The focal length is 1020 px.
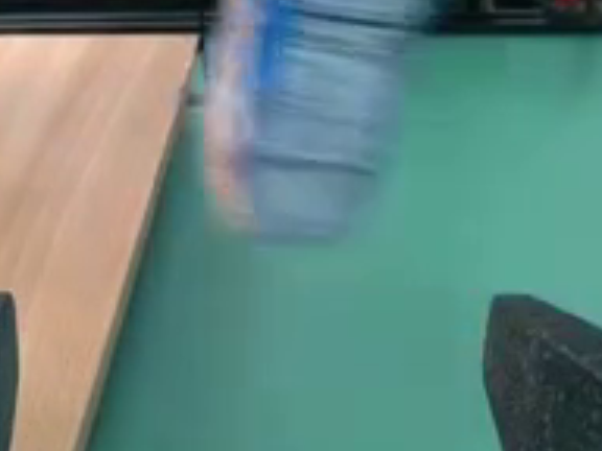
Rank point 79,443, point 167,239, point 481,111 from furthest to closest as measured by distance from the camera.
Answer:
point 481,111
point 167,239
point 79,443

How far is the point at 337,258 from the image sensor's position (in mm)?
500

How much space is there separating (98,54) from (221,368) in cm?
22.8

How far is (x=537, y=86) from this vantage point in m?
0.62

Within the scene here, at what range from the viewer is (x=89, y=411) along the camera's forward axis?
1.231 ft

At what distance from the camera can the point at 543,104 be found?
603mm

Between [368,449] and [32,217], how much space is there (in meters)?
0.18

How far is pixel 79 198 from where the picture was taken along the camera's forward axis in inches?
18.67

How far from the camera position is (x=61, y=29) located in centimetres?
67.3

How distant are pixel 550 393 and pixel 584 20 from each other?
598 mm

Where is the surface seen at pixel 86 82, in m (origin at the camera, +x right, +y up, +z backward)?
(-0.122, 0.080, -0.559)

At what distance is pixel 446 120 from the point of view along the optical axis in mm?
590

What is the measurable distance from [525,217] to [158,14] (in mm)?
301

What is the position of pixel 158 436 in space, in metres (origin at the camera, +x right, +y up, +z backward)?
(-0.059, -0.086, -0.416)

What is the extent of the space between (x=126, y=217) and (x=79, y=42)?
179 millimetres

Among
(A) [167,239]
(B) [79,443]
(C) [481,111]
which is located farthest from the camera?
(C) [481,111]

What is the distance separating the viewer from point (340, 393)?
43.4 centimetres

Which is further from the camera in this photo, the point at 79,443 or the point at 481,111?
the point at 481,111

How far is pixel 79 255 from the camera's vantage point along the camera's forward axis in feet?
1.45

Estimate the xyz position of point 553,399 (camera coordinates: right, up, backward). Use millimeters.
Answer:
(22, -15, -96)

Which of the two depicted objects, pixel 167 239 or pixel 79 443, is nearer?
pixel 79 443

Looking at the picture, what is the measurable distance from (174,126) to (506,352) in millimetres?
437
